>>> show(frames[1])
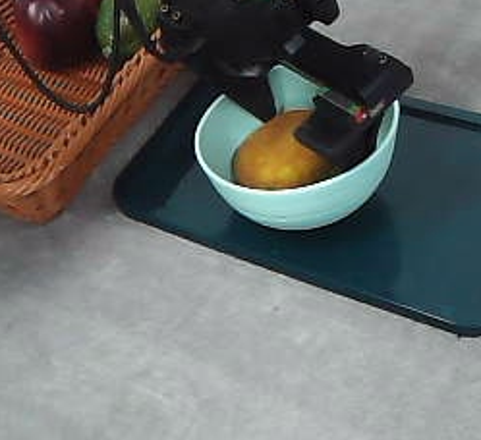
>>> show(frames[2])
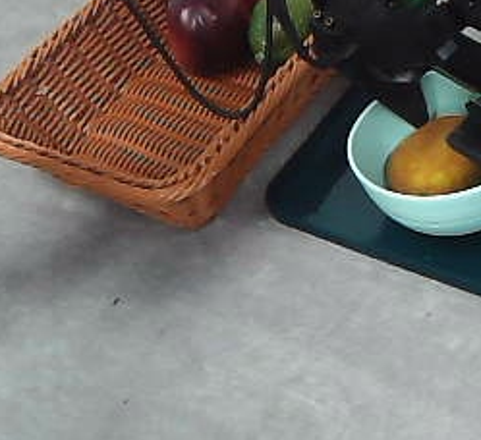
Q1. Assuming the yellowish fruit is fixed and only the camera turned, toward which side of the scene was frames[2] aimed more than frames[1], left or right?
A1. left

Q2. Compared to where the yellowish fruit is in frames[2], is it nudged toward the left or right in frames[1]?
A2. left

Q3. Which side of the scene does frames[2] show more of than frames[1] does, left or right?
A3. left

